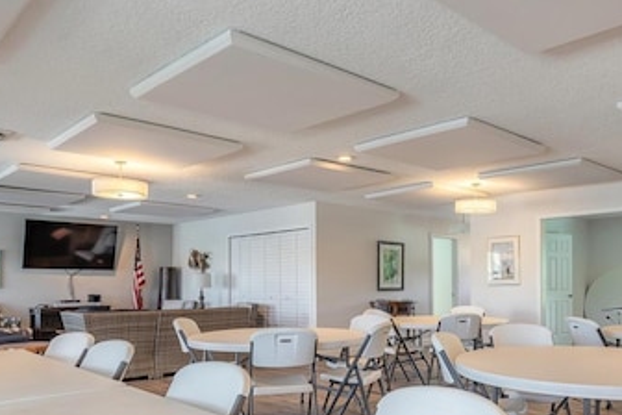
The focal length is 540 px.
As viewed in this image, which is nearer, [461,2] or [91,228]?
[461,2]

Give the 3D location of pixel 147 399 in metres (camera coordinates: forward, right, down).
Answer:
(1.89, -0.56, 0.67)

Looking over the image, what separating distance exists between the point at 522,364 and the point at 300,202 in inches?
228

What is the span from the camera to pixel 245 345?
3716 millimetres

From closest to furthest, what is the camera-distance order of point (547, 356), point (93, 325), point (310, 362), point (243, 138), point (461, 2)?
point (461, 2) → point (547, 356) → point (310, 362) → point (243, 138) → point (93, 325)

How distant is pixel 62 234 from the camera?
10.3 meters

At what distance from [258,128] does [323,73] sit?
1.31 m

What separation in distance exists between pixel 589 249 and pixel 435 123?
7.34 metres

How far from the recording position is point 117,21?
260cm

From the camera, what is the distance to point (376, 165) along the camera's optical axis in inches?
211

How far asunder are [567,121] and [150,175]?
4.22 meters

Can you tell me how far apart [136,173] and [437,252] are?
6.20 meters

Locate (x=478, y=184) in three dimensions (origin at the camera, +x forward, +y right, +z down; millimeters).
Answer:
(6285, 1996, -267)

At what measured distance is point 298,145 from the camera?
4663 millimetres

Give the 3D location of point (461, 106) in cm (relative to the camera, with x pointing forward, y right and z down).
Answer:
(352, 99, -65)

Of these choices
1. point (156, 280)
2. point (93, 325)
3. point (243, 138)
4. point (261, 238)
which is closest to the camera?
point (243, 138)

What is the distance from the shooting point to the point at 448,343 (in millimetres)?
2938

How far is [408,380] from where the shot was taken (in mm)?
5944

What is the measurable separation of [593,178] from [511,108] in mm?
2750

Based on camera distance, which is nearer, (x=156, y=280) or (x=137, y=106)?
(x=137, y=106)

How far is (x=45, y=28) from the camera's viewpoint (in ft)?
8.85

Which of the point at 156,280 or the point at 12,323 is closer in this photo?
the point at 12,323

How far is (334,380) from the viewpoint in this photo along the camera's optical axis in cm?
387
